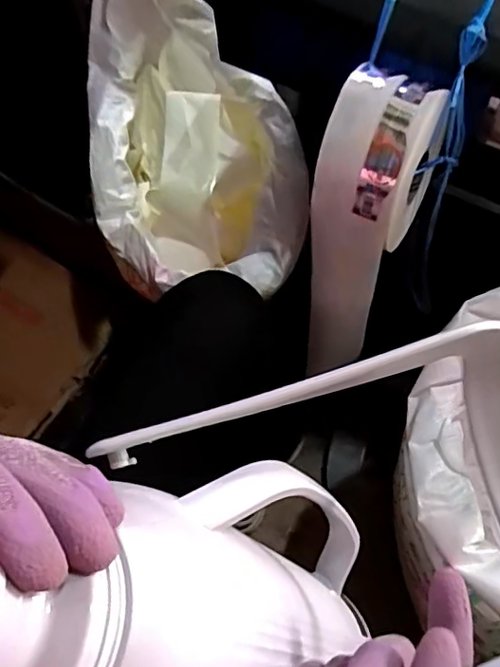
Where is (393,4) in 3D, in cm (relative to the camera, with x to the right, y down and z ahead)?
(12.0, -24.6, 49.4)

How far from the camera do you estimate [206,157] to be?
0.765 metres

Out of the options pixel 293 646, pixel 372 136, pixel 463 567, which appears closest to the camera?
pixel 293 646

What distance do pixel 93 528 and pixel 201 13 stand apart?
79.2 cm

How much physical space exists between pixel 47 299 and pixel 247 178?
48.4 cm

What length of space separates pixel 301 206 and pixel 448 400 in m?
0.324

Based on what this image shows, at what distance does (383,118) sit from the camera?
45.4 cm

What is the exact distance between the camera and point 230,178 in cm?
76.0

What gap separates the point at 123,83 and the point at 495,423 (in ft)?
2.311

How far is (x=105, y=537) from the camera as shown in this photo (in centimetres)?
18.2

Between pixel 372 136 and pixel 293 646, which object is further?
pixel 372 136

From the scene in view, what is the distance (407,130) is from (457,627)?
365mm

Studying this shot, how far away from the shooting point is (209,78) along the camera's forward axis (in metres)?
0.840

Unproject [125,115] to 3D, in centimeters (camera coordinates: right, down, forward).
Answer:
(-14.8, -25.5, 80.6)

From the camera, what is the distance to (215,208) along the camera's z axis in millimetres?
769

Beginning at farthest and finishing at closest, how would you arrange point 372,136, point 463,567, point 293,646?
point 372,136 > point 463,567 > point 293,646

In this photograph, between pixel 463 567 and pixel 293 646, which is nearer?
pixel 293 646

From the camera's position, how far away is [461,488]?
454 mm

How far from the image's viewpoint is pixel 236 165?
30.05 inches

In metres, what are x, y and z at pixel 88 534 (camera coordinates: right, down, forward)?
(-0.054, 0.071, 0.180)

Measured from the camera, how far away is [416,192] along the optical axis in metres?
0.520

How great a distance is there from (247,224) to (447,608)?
2.026 ft
